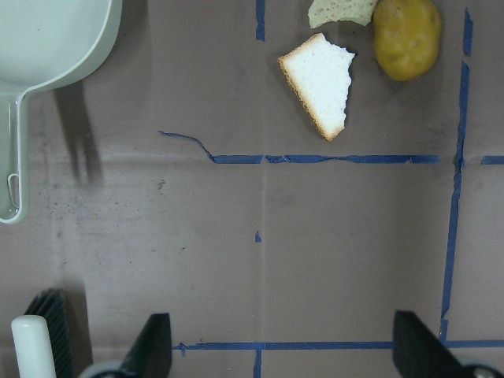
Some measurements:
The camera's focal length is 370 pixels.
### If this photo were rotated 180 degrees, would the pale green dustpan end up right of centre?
yes

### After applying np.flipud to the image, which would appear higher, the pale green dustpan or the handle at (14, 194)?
the handle

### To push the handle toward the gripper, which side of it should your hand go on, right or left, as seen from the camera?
left

